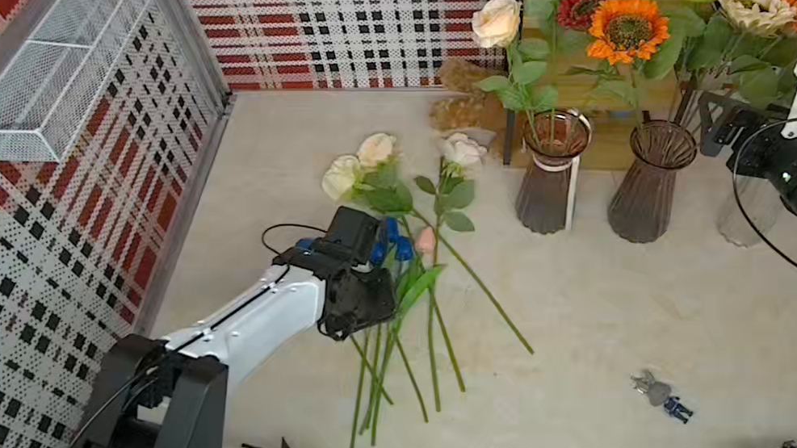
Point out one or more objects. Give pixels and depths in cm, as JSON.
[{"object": "red gerbera flower", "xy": [575, 6], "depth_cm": 79.2}, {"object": "wooden two-tier shelf", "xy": [600, 43], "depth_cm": 70.5}, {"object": "clear glass vase", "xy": [753, 203], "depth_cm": 91.4}, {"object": "dark ribbed glass vase", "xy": [643, 199], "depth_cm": 93.5}, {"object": "small grey figurine keychain", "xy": [658, 392], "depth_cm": 83.5}, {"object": "pink glass vase", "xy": [554, 140], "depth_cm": 93.4}]
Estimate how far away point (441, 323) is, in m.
0.92
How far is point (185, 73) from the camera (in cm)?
117.3
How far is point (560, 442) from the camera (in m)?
0.82
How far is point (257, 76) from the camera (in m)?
1.27
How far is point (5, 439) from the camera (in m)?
0.71
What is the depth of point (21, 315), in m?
0.73
